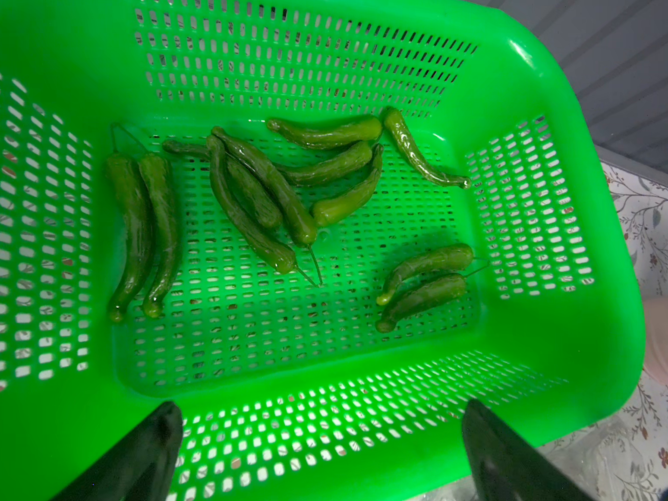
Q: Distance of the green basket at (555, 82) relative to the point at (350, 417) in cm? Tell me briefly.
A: It comes to 27.4 centimetres.
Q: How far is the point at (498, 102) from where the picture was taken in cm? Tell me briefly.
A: 26.3 centimetres, roughly.
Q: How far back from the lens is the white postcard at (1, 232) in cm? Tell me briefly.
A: I can't tell, because I don't see any white postcard.
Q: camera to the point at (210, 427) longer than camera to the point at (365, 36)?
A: Nope
